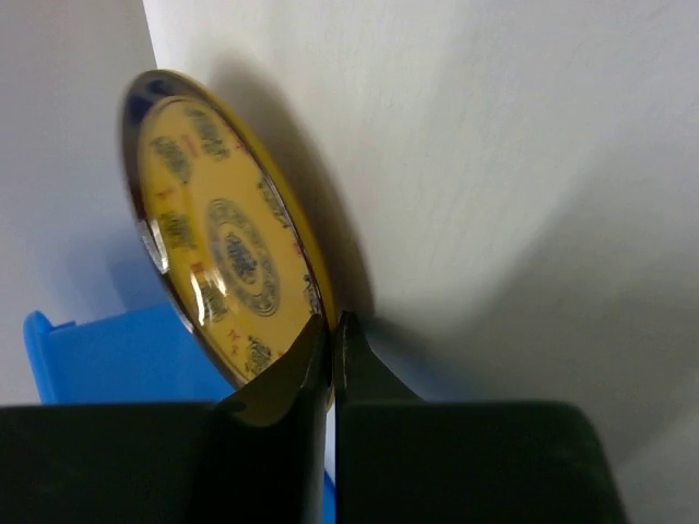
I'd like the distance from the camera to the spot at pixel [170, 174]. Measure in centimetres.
18.5 centimetres
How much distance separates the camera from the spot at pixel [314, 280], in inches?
5.0 inches
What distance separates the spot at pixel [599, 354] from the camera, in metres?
0.074 metres
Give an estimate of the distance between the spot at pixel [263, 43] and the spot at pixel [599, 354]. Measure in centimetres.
12.7 centimetres
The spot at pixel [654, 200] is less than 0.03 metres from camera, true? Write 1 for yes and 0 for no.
0
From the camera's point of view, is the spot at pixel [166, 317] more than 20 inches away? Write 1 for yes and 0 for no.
0
